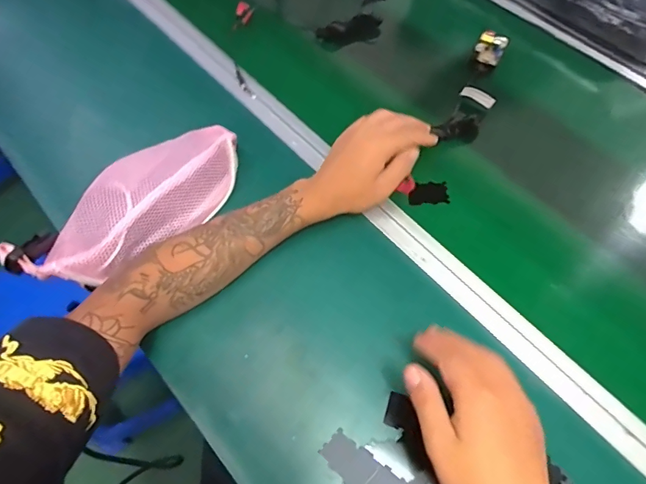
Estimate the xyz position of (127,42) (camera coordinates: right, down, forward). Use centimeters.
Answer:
(-57.1, -58.2, 124.7)

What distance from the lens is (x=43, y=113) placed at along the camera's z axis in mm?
1148

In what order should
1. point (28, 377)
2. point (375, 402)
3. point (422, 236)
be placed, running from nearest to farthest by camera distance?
point (28, 377)
point (375, 402)
point (422, 236)

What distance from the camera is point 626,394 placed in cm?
90.0

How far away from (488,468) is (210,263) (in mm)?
305

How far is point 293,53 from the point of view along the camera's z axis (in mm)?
857

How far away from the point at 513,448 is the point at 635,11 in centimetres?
64.2

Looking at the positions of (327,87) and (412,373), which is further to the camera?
(327,87)

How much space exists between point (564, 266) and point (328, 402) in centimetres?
48.5

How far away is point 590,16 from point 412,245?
0.49 metres

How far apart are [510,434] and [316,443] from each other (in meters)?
0.19

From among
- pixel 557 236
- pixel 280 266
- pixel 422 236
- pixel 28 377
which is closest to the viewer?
pixel 28 377

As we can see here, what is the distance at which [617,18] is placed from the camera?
0.64 metres

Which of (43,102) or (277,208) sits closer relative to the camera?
(277,208)

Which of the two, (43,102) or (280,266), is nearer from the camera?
(280,266)

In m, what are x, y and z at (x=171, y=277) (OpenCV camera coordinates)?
(-0.152, 0.035, 0.432)

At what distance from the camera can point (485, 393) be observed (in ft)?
1.08

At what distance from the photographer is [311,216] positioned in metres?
0.50

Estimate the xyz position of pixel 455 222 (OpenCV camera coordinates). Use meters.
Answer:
(0.216, -0.033, 0.727)

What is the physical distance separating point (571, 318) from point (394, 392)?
69.2cm

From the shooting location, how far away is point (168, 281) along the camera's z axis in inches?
16.90

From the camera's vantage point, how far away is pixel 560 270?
2.413 feet

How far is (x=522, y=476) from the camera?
1.023ft
